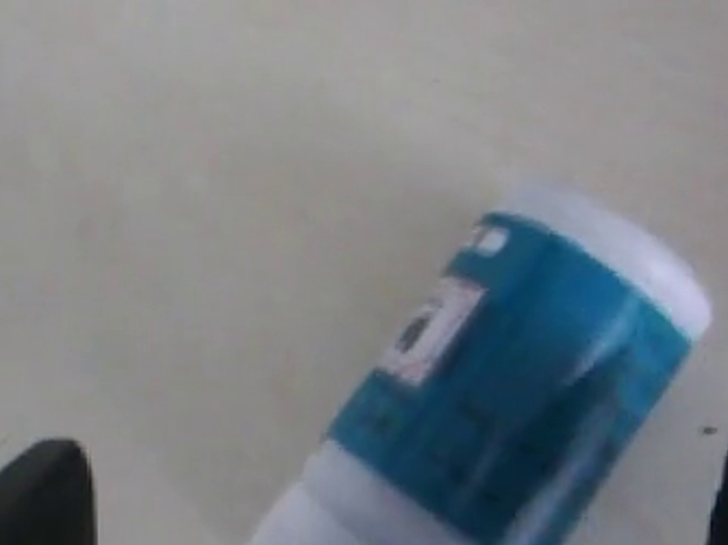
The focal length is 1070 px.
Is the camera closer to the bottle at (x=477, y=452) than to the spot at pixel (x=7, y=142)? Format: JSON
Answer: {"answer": true}
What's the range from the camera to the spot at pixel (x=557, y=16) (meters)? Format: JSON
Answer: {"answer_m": 0.199}
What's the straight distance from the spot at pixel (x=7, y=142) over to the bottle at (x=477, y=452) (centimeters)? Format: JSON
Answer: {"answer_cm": 15.1}
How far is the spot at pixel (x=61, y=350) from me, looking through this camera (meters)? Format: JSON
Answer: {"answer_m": 0.212}
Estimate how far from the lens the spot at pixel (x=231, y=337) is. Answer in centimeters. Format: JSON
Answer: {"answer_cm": 19.8}
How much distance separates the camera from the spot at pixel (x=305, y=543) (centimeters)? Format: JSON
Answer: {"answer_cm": 13.9}
